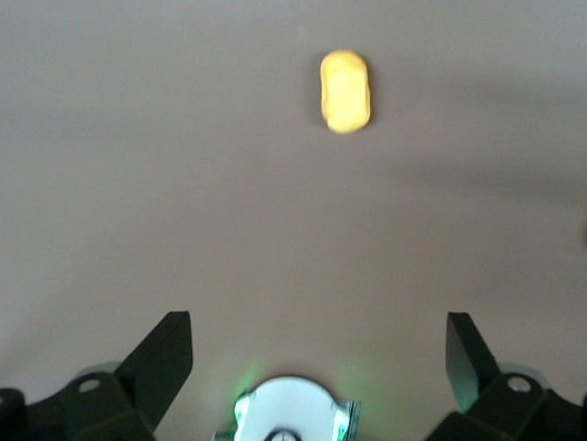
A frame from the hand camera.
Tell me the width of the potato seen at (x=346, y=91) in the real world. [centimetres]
I'd put it at 5.6 cm.

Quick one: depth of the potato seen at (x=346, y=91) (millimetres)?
About 485 mm.

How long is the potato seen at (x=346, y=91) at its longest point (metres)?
My estimate is 0.095 m.

